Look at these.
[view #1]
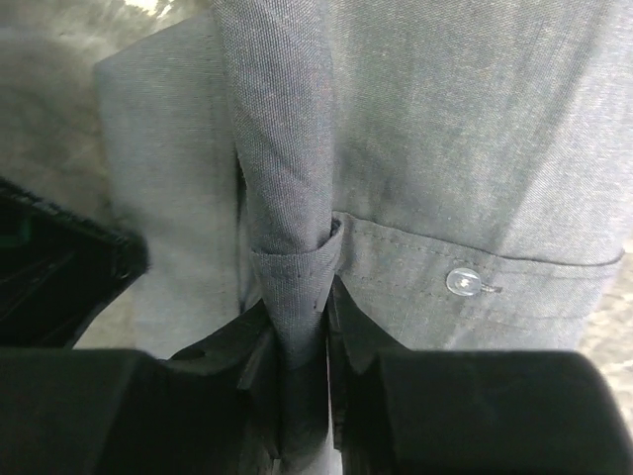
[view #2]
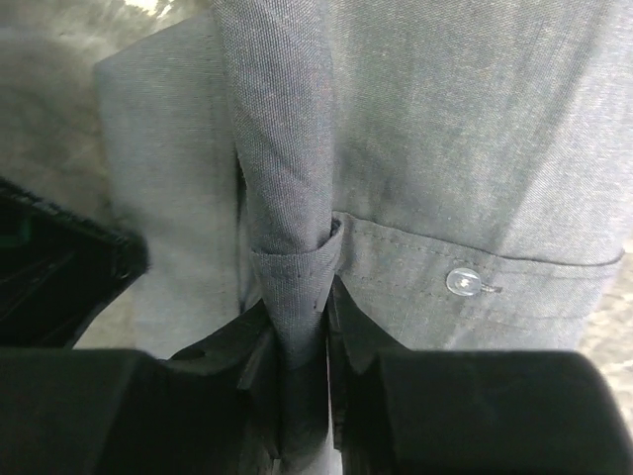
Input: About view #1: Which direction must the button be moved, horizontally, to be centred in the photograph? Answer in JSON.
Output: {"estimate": "left"}
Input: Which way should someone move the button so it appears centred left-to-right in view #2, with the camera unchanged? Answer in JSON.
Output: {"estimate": "left"}
